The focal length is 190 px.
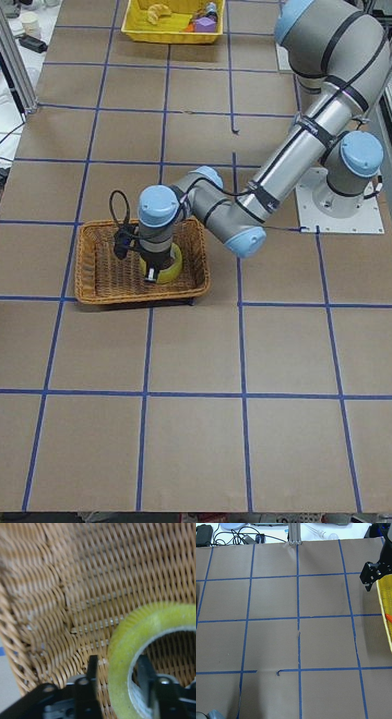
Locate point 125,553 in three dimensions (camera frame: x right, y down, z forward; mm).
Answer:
(26, -65, 182)

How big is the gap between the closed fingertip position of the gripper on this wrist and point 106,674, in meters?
0.049

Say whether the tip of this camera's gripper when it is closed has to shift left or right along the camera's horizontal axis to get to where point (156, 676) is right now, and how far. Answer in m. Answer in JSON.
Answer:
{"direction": "right", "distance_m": 0.020}

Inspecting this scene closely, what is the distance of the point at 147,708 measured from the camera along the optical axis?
0.152 metres

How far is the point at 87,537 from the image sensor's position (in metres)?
0.181

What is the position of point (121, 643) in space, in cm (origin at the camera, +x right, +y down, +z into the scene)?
(1.7, 1.7, 13.6)

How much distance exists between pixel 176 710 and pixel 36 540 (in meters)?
0.179

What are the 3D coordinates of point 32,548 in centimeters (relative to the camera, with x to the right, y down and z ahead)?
(-6.1, -6.7, 17.9)

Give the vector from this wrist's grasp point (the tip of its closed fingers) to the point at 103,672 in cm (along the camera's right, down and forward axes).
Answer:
(-1.1, 1.6, 4.4)

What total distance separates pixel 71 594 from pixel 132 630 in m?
0.083

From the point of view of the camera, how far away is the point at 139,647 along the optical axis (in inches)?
5.35

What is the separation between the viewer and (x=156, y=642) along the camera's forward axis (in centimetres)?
18.9

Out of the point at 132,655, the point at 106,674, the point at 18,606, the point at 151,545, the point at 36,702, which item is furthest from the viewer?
the point at 106,674

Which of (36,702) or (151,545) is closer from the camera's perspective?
(36,702)

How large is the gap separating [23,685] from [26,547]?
12.1cm

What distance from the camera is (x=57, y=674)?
0.181m

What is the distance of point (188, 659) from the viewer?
191mm

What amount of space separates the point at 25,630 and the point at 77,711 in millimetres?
100

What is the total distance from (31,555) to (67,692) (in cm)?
13.1

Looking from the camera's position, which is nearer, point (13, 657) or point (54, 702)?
point (54, 702)

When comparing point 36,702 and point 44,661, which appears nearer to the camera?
point 36,702

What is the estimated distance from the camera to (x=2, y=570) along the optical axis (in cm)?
15.5

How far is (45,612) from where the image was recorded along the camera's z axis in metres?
0.178

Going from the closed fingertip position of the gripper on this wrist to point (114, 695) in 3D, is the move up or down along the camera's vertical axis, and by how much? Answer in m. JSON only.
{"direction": "down", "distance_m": 0.018}

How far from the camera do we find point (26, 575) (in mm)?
170

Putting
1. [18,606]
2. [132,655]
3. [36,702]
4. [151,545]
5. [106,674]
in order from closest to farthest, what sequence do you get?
[36,702] < [132,655] < [18,606] < [151,545] < [106,674]

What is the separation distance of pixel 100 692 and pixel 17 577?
5.47 inches
